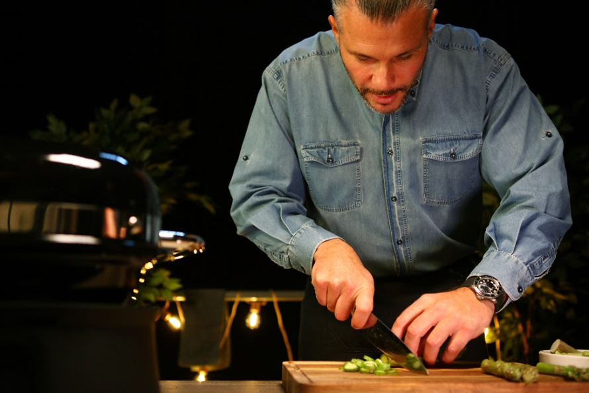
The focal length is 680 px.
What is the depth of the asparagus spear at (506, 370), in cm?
128.3
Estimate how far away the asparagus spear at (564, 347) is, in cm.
145.3
